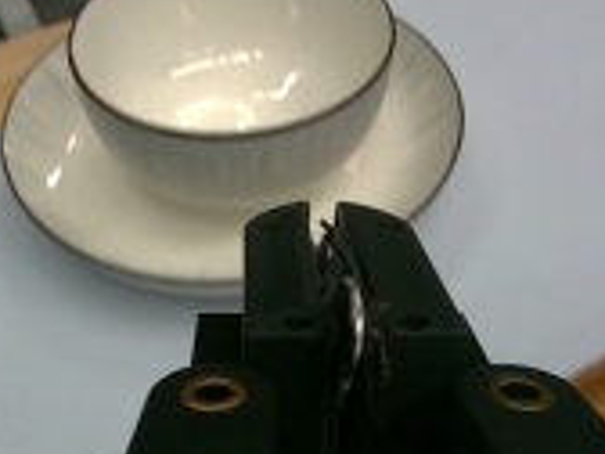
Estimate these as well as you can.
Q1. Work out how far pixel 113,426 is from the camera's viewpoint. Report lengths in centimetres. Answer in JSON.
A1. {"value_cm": 25.0}

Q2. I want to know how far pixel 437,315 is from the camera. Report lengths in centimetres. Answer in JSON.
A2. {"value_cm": 8.4}

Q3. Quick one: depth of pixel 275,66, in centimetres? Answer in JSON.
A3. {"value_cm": 31.7}

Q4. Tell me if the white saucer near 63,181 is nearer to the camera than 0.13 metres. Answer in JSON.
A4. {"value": false}

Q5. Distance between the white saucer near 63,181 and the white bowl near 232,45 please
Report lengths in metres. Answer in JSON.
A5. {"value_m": 0.087}

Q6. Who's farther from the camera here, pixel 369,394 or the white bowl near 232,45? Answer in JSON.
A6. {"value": "white bowl near 232,45"}

